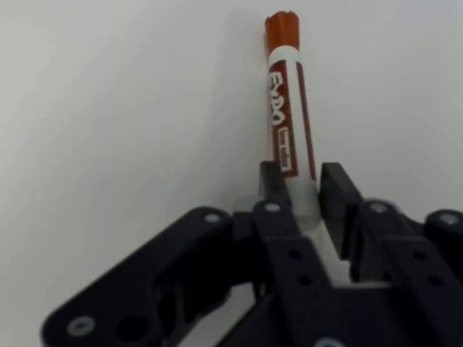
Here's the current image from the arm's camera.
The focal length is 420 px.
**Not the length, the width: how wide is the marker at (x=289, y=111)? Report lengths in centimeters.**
1.7 cm, roughly.

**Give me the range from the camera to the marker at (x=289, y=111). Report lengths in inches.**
7.6 in, roughly.

